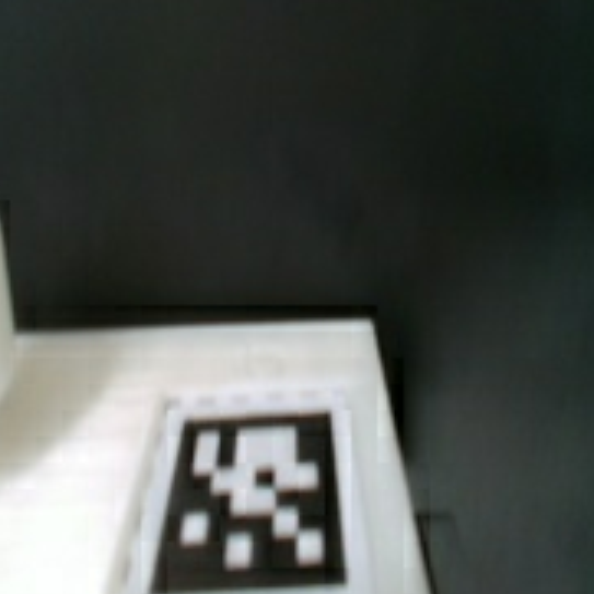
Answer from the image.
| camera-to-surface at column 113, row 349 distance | 84 mm |
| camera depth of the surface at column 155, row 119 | 82 mm |
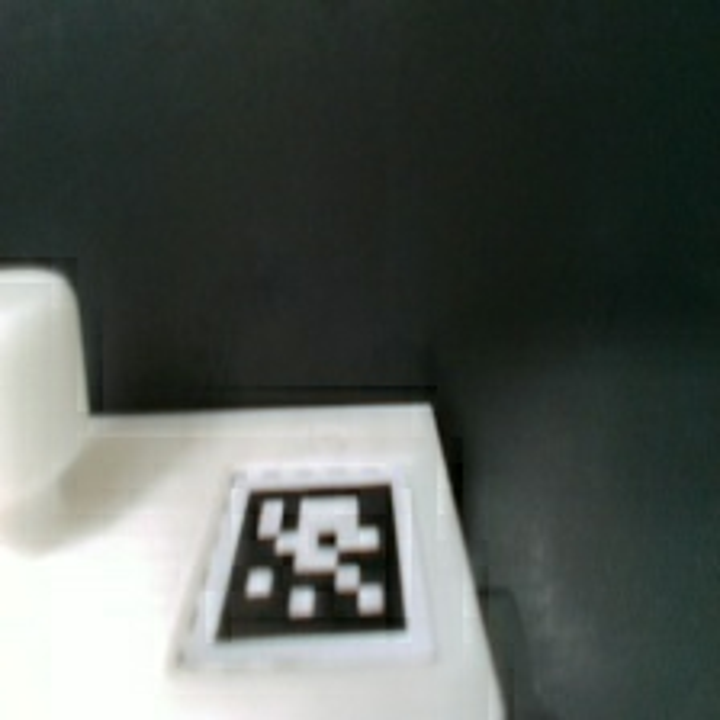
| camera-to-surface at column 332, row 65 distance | 77 mm |
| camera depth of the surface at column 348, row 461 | 74 mm |
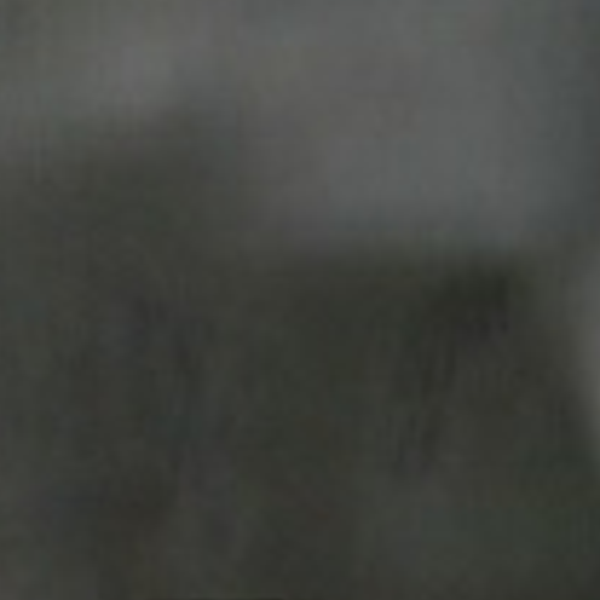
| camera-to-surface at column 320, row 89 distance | 100 mm |
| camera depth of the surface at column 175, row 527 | 109 mm |
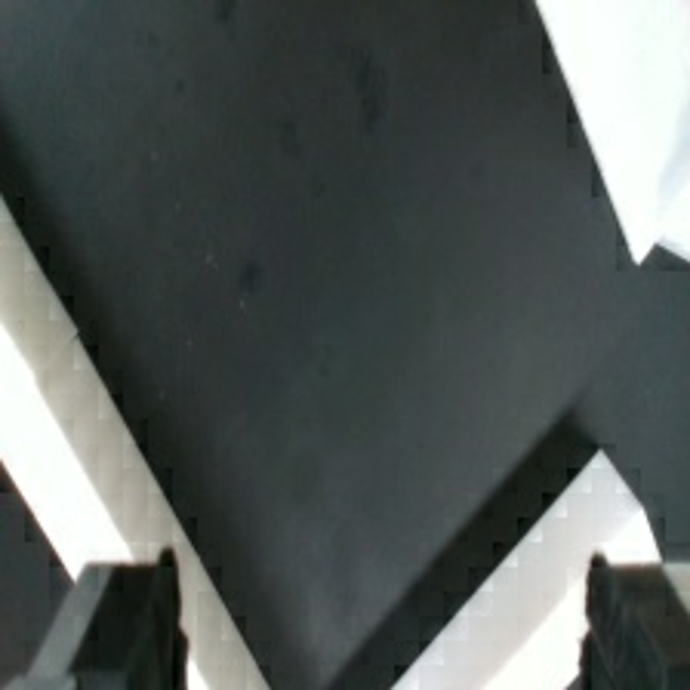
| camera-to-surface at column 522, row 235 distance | 190 mm |
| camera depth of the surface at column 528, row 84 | 180 mm |
